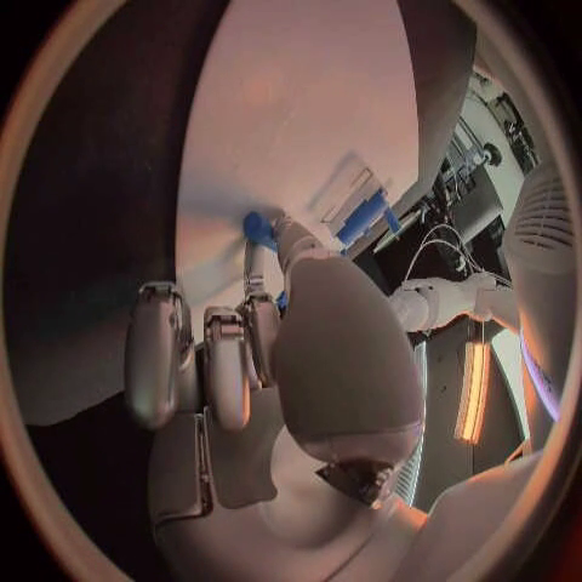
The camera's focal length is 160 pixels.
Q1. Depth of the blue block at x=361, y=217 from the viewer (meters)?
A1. About 0.147 meters from the camera.

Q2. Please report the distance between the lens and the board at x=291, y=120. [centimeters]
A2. It's 6.1 centimeters away.

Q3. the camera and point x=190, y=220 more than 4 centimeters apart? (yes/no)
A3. Yes

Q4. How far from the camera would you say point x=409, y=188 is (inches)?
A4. Around 10.6 inches.

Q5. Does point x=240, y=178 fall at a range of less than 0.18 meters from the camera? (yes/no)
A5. Yes

